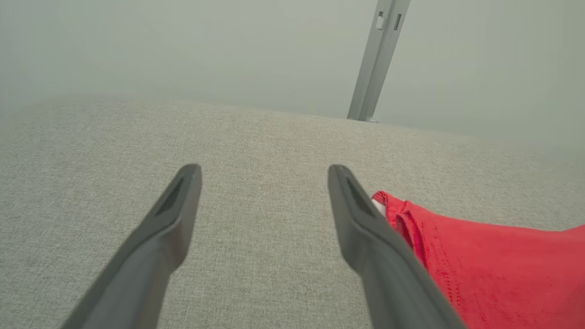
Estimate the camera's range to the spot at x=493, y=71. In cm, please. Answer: approx. 82.1 centimeters
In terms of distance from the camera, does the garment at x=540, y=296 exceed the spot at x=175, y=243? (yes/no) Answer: yes
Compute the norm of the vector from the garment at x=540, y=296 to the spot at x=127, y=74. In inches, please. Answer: approx. 33.0 inches
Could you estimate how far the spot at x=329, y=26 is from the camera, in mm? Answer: approx. 730 millimeters
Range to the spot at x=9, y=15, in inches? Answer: approx. 25.2 inches
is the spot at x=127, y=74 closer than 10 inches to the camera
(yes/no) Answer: no
